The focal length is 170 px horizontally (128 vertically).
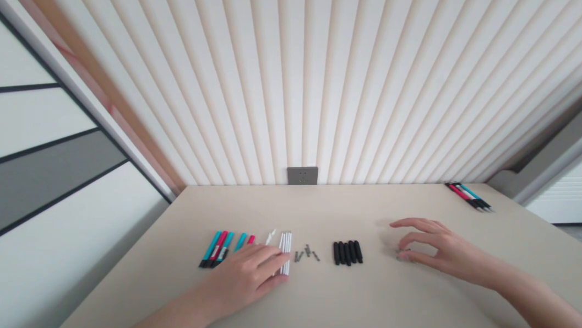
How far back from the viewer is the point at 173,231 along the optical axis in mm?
399

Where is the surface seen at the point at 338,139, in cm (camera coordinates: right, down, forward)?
(29.6, -20.4, 106.0)

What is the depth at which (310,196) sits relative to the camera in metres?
0.496

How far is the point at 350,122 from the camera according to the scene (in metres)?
0.985

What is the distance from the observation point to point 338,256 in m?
0.331

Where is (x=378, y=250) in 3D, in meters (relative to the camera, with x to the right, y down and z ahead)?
(0.174, 0.227, 0.344)

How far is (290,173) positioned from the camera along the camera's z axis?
510 mm

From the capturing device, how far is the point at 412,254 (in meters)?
0.295

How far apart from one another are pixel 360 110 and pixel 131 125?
951 mm

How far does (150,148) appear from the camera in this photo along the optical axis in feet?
1.473

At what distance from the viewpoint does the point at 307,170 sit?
0.497 m

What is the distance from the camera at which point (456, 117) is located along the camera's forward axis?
37.6cm

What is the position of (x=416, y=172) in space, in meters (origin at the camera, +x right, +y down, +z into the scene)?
(0.385, 0.035, 0.519)

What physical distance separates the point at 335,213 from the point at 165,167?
1.594 feet
